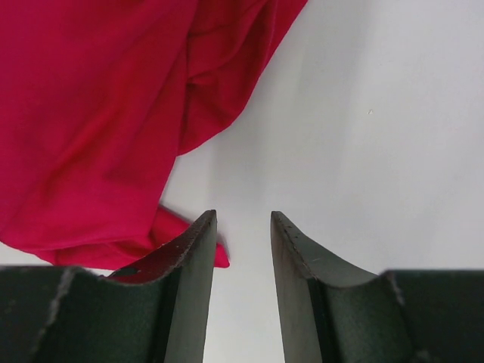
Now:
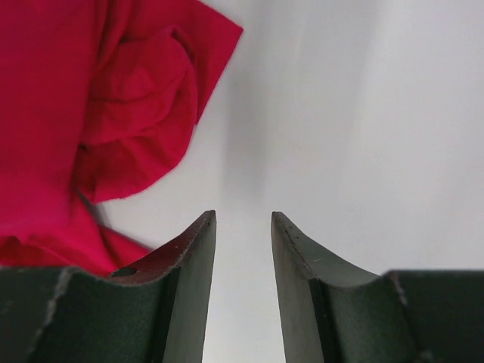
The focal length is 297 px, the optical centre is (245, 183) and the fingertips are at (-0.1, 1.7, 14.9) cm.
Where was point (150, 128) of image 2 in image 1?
[210, 73]
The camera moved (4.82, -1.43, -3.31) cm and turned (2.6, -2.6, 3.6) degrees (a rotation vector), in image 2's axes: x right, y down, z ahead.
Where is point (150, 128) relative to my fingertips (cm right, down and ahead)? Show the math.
In image 1: (210, 73)
Lens distortion: small
Without the rotation = (210, 73) rotated by (-2.6, 2.6, -3.6) degrees = (218, 90)
Disparity in x = 218 - 150 = 68 px
Pixels from centre = 218 - 245 = -27 px
Depth = (focal length × move right - pixels from centre × move ahead) / disparity = (297 × 4.82 - (-27) × (-3.31)) / 68 = (1431.54 - 89.37) / 68 = 1342.17 / 68 = 19.7 cm
Right of the camera = (x - centre x) × depth / focal length = (150 - 245) × 19.7 / 297 = -6.3 cm
Down from the camera = (y - centre y) × depth / focal length = (128 - 183) × 19.7 / 297 = -3.6 cm
From the fingertips = (right, down, depth) - fingertips = (-6.3, -3.6, 19.7) - (-0.1, 1.7, 14.9) = (-6.2, -5.3, 4.8) cm
Would the fingertips close on that exact spot? no
